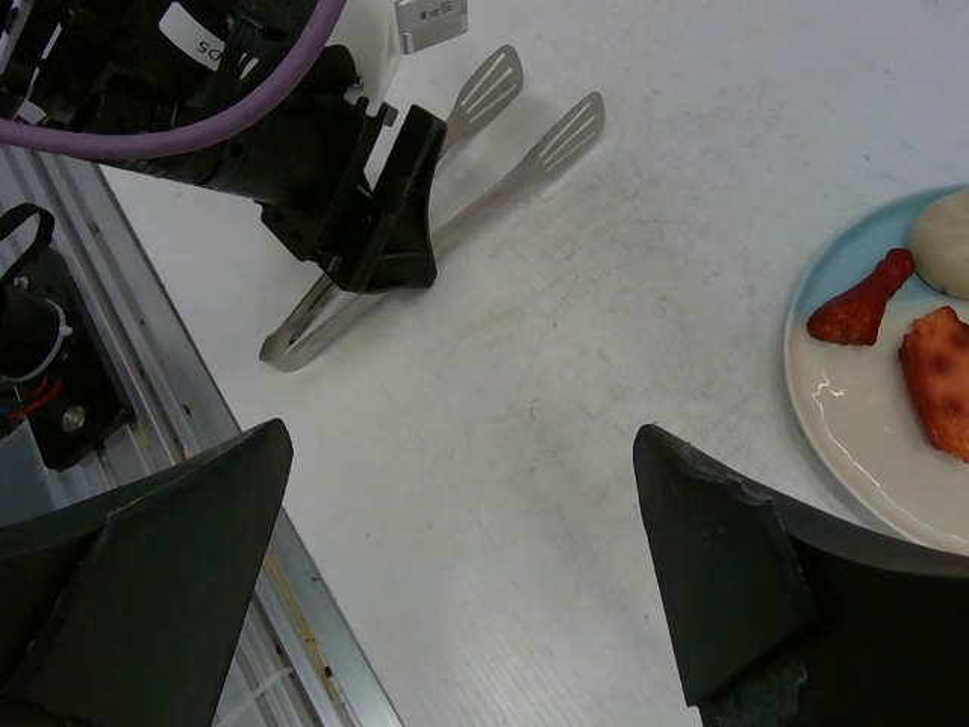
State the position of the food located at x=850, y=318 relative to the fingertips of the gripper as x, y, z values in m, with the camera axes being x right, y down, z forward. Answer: 0.191, -0.044, 0.148
